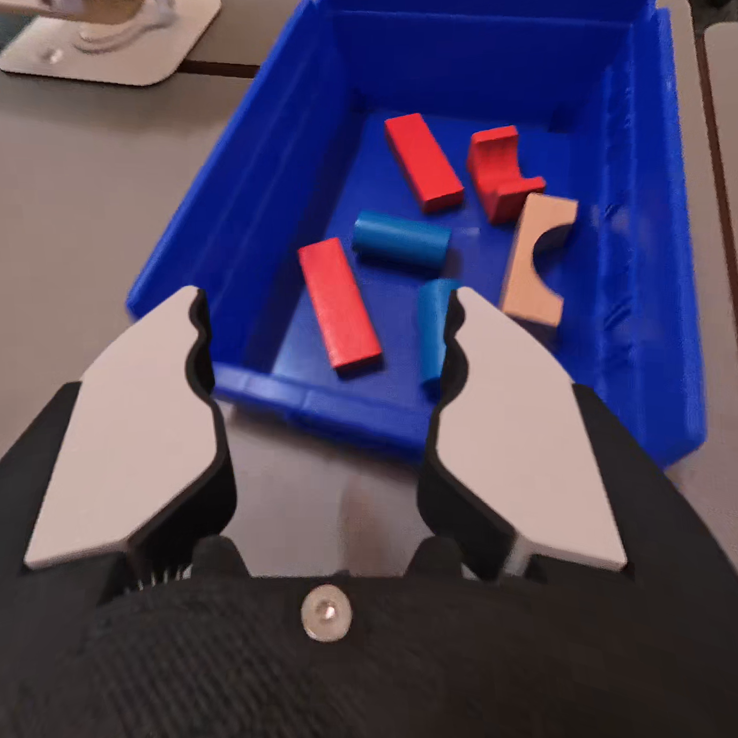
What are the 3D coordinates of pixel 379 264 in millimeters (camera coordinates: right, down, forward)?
(6, -74, 294)

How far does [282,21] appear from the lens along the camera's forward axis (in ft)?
1.345

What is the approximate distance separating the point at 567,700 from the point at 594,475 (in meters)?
0.035

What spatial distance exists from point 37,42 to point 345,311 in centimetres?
51.3

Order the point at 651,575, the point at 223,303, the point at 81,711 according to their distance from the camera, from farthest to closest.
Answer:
1. the point at 223,303
2. the point at 651,575
3. the point at 81,711

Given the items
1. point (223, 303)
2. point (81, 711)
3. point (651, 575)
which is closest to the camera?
point (81, 711)

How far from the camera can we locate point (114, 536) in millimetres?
62

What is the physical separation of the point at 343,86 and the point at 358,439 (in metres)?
0.287

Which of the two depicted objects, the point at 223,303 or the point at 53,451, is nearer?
the point at 53,451

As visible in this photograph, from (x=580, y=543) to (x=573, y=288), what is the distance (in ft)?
0.729

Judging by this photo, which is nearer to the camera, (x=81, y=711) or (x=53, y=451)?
(x=81, y=711)

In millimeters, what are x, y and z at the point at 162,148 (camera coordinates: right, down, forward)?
(-186, -198, 347)

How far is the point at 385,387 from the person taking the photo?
26.4cm

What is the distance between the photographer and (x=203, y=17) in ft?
1.353

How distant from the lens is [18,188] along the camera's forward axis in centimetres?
33.4

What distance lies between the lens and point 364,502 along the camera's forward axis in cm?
24.2

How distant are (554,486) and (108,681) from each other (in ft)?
0.210

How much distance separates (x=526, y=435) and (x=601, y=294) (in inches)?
6.84

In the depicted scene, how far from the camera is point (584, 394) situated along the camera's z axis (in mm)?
92

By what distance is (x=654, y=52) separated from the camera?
223mm

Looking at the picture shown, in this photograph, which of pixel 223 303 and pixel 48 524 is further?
pixel 223 303

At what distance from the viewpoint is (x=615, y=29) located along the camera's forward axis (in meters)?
0.265

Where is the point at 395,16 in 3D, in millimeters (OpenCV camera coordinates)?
(18, -252, 280)
